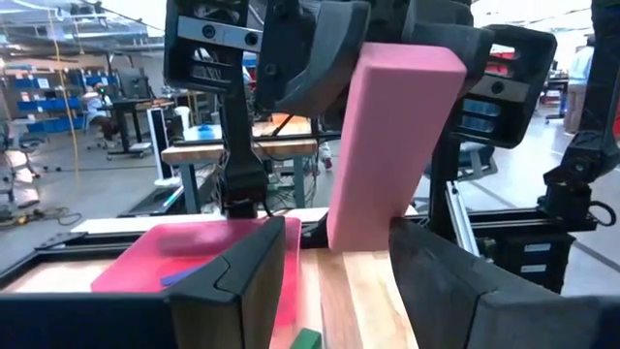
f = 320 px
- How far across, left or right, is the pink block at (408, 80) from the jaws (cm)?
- 1.3 cm right
